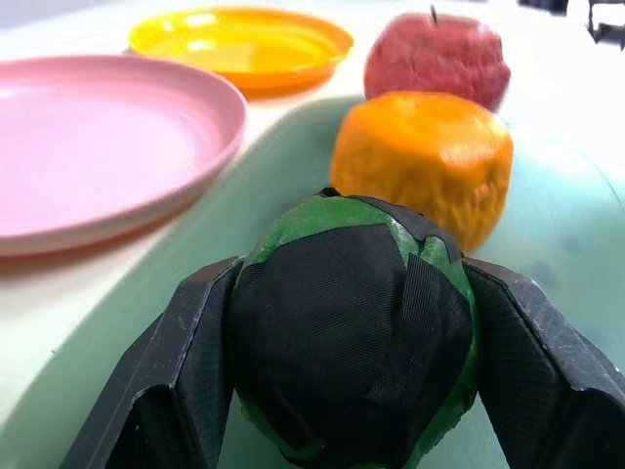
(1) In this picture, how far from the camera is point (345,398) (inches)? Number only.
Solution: 2.6
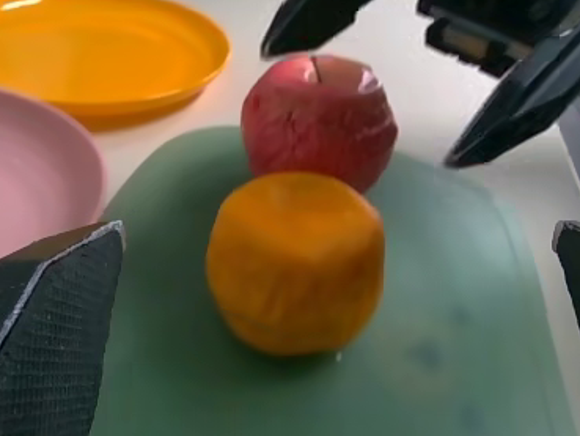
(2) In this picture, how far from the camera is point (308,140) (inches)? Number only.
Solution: 11.0
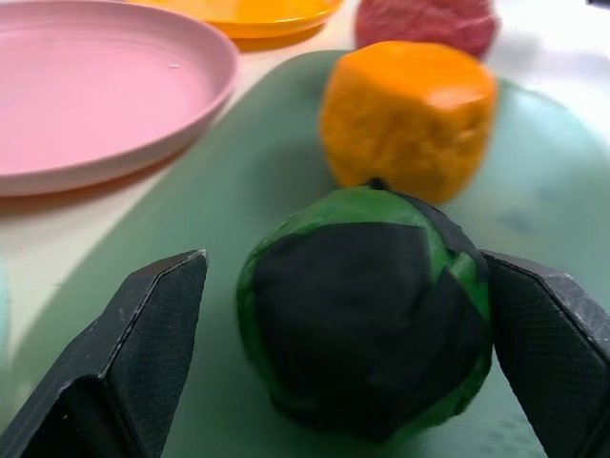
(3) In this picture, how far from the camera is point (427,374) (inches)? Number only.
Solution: 2.9
